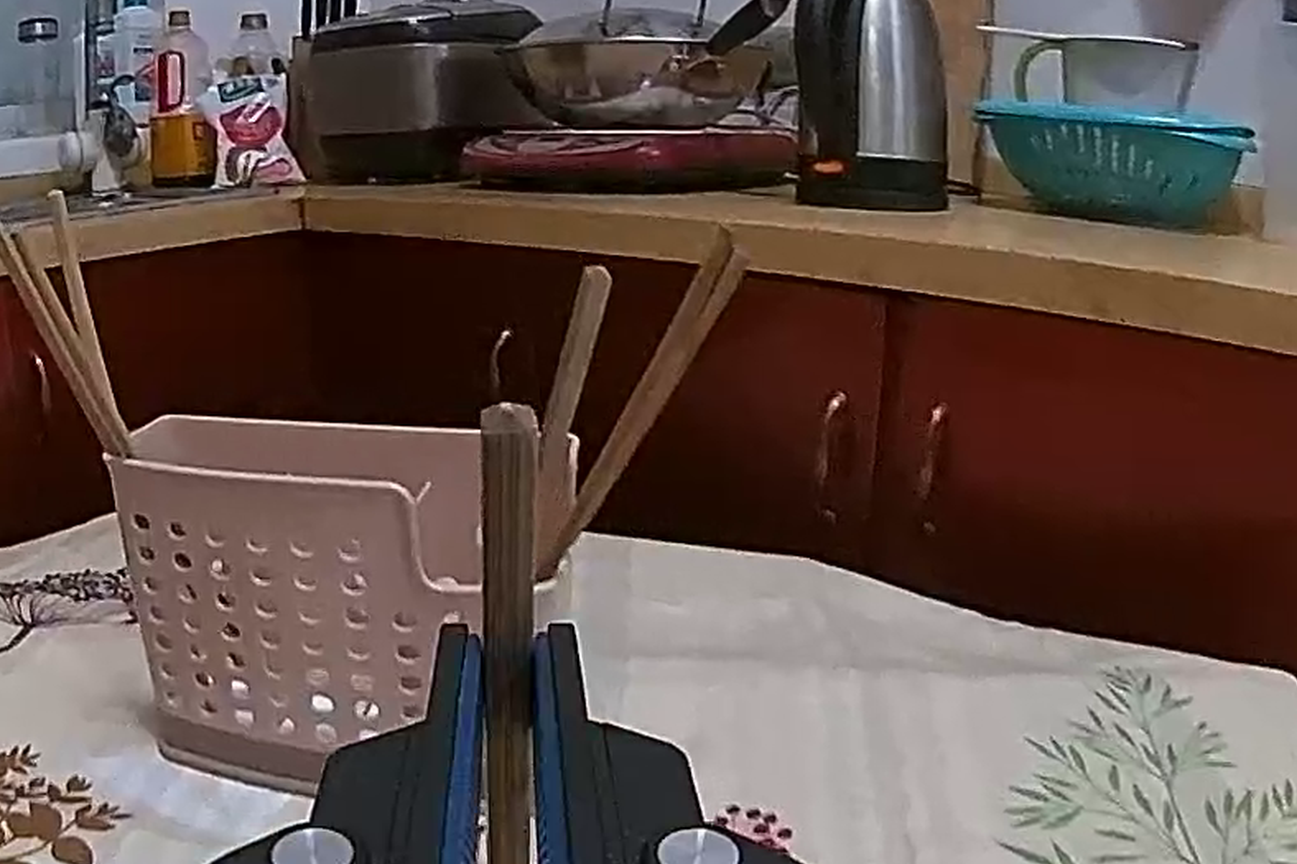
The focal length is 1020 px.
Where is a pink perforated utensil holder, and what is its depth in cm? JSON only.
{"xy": [302, 560], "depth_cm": 37.1}
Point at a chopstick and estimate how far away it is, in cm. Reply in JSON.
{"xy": [721, 269], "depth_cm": 32.4}
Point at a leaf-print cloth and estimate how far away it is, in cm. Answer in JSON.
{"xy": [932, 752], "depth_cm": 41.1}
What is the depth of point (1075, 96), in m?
0.88
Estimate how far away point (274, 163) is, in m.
1.36
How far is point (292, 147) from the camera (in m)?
1.39
